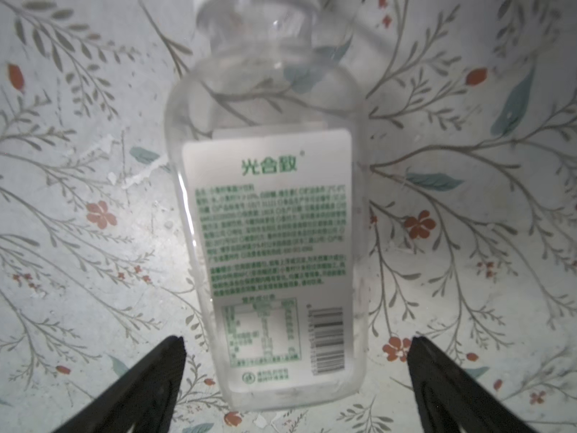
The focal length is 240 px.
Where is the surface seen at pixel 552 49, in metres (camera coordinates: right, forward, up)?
(0.118, 0.101, 0.069)

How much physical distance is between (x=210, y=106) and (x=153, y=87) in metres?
0.025

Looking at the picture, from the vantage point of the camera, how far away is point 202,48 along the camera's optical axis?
10.4cm

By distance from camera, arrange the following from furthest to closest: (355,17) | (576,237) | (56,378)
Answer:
(56,378) > (576,237) > (355,17)

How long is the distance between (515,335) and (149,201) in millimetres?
223

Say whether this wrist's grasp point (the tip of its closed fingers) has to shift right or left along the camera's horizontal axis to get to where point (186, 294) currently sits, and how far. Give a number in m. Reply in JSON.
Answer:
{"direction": "left", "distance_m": 0.061}

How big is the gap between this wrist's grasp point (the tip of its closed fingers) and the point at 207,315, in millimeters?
64

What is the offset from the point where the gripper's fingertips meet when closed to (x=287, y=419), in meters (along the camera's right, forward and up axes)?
(-0.005, 0.069, -0.078)

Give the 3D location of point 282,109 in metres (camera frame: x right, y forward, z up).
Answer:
(-0.003, 0.110, 0.046)

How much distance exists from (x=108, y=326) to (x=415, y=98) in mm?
198

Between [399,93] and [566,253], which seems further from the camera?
[566,253]

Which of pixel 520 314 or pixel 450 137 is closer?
pixel 450 137

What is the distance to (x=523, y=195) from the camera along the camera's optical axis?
12.0 centimetres

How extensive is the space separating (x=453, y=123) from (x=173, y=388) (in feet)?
0.505

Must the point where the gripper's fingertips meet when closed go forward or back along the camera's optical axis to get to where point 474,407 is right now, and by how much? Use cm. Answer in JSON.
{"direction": "back", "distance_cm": 3.1}

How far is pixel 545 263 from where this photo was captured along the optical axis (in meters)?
0.130

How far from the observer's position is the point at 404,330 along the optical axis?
0.469 feet

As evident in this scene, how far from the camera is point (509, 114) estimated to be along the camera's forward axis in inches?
4.28

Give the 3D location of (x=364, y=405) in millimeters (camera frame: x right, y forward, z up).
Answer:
(51, 161, -117)

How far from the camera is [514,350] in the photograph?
0.482ft

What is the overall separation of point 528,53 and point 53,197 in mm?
230

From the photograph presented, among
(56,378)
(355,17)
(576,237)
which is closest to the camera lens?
(355,17)

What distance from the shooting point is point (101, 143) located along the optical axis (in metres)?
0.116

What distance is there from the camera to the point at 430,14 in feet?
0.323

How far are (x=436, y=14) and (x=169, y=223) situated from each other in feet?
0.496

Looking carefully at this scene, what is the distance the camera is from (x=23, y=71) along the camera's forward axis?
0.354 feet
